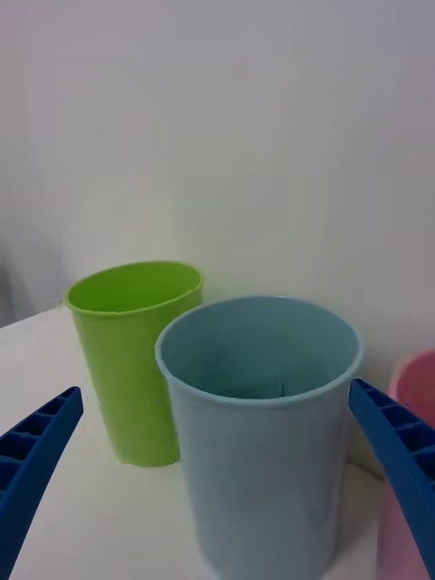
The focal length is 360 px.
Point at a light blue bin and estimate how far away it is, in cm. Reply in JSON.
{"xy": [258, 426], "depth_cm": 22.9}
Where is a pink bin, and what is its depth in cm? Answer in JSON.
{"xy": [399, 536], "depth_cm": 21.1}
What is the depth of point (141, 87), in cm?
47.4
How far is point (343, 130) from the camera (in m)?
0.304
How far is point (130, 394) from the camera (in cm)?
40.2
